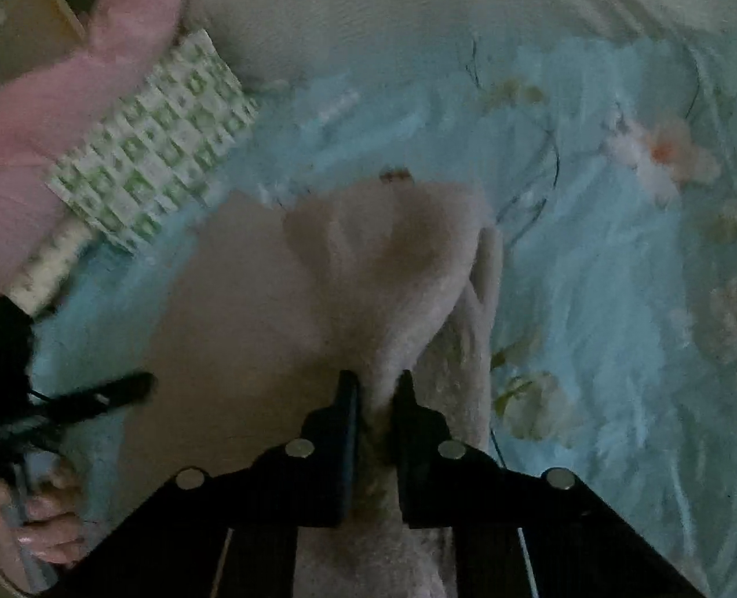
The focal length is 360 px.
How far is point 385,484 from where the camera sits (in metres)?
0.112

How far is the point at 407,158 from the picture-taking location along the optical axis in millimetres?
303

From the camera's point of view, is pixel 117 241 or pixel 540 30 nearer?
pixel 540 30

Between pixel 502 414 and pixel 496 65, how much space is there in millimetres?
346

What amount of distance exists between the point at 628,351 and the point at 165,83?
0.646m

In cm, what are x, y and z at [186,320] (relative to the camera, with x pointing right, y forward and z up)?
(-12.4, 22.3, -1.5)

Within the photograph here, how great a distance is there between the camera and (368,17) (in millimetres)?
389

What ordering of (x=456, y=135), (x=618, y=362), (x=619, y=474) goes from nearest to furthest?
1. (x=619, y=474)
2. (x=618, y=362)
3. (x=456, y=135)

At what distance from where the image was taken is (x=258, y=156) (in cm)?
44.2

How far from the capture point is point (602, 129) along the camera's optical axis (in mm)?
226

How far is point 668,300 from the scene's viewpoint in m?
0.147

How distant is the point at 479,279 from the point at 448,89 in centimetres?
25.6

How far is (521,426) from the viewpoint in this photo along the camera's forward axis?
0.151 meters

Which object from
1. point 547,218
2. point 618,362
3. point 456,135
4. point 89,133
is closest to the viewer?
point 618,362

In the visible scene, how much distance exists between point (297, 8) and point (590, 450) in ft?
1.973

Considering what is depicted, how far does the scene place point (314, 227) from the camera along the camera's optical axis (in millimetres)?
217

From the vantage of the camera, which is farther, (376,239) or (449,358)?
(376,239)

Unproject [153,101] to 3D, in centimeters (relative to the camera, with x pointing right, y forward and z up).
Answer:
(-33.3, 41.9, 30.4)

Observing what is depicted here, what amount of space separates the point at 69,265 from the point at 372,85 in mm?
553

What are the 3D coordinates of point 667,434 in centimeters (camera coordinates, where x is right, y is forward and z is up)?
(13.7, 11.4, -6.3)

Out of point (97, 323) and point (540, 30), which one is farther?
point (97, 323)

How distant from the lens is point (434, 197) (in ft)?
0.623

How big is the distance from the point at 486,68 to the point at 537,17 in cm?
12.9
